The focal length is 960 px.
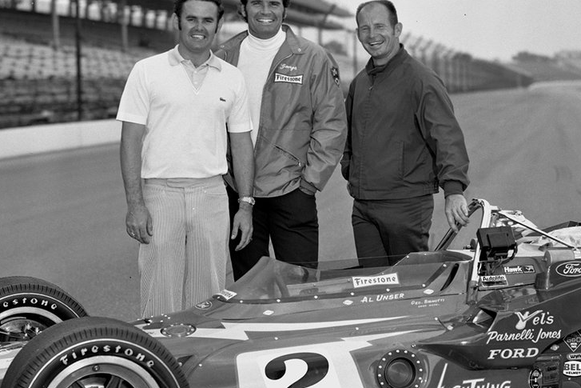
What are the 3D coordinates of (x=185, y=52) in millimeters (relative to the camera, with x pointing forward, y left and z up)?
(4650, 501, 673)

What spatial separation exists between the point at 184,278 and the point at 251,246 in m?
0.58

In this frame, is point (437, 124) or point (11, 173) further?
point (11, 173)

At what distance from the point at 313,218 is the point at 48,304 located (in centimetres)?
152

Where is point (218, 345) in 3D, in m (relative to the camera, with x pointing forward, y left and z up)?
(3.80, 0.29, -0.60)

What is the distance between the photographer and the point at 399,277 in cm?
428

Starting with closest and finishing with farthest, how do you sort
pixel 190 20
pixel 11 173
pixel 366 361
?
1. pixel 366 361
2. pixel 190 20
3. pixel 11 173

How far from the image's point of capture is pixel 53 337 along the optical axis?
3.34m

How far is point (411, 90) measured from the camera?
5008 millimetres

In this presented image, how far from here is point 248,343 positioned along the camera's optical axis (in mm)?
3747

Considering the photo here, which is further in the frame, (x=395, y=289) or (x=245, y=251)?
(x=245, y=251)

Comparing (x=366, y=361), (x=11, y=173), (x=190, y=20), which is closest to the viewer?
(x=366, y=361)

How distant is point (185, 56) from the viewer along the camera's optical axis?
4.67 m

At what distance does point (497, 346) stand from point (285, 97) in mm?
1941

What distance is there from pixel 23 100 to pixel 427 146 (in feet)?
111

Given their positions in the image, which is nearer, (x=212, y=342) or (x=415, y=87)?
(x=212, y=342)

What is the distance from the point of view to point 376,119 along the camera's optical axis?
5.11 m

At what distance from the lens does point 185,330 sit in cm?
396

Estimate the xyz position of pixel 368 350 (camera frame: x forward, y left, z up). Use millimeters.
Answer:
(3686, -301, -609)

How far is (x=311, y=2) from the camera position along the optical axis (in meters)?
72.9

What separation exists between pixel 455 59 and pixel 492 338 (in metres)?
78.1

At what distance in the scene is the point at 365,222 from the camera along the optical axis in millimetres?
5226

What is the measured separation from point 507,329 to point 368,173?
159cm
